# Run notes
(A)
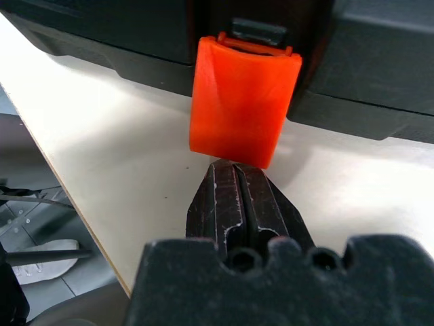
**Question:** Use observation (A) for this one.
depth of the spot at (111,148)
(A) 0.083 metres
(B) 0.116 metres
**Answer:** B

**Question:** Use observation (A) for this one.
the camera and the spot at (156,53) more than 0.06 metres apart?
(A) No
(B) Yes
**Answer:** B

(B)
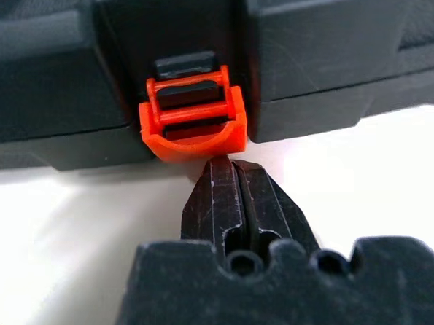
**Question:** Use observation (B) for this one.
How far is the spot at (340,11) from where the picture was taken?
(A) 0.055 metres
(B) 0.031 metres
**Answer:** A

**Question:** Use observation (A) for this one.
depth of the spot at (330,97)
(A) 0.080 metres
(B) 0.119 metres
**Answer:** A

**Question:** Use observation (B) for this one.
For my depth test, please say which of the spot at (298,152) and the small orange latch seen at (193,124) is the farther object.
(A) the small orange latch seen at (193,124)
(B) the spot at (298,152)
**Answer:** B

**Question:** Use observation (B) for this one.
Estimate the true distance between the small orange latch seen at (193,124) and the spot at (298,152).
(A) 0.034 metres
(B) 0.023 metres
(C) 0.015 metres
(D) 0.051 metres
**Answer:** D

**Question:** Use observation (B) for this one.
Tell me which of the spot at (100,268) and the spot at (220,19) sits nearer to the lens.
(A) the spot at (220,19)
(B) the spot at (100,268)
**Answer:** A

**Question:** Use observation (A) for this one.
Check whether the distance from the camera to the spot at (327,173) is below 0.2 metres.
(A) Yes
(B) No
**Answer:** A

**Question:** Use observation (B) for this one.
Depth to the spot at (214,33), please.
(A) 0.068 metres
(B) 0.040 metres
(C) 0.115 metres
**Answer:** A

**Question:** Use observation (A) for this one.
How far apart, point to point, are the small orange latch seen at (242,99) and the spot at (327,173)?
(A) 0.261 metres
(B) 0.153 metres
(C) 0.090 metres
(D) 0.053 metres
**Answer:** D

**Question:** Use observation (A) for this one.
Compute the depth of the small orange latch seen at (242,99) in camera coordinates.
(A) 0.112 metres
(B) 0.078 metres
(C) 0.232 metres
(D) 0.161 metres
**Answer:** B

